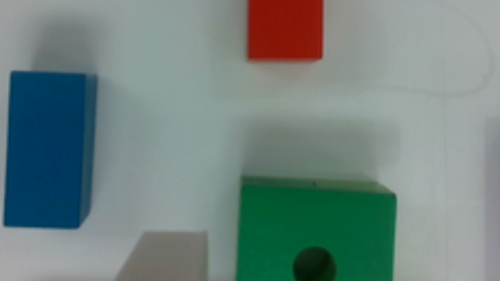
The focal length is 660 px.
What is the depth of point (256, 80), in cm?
27.2
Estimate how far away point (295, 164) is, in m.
0.27
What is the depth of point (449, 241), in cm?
27.2
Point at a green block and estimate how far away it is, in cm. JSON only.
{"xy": [316, 239], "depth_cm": 24.1}
